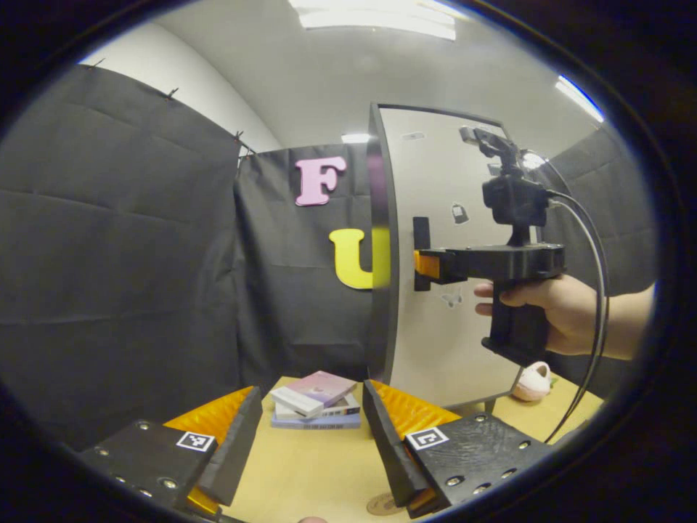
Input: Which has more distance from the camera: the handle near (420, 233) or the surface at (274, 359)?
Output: the surface at (274, 359)
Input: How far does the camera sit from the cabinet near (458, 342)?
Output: 0.45 m
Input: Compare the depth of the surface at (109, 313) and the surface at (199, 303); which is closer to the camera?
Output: the surface at (109, 313)
